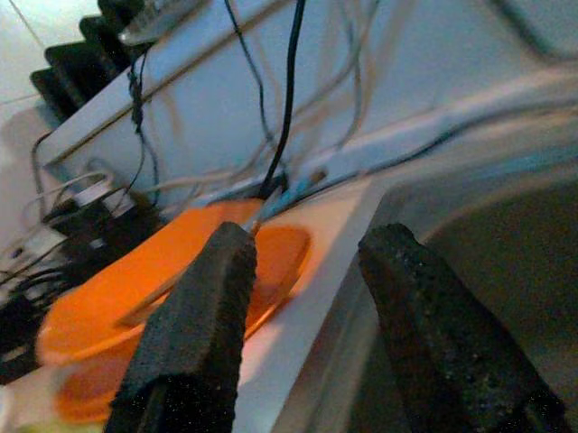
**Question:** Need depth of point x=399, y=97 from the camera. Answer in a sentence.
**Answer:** From the viewpoint of this photo, point x=399, y=97 is 357 millimeters away.

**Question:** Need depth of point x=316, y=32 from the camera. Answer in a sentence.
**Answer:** From the viewpoint of this photo, point x=316, y=32 is 351 millimeters away.

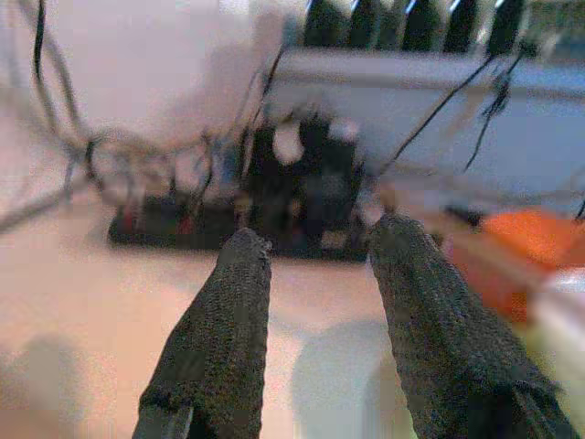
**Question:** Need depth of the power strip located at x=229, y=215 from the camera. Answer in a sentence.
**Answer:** From the viewpoint of this photo, the power strip located at x=229, y=215 is 382 millimeters away.

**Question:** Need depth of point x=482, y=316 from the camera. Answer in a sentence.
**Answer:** From the viewpoint of this photo, point x=482, y=316 is 62 millimeters away.

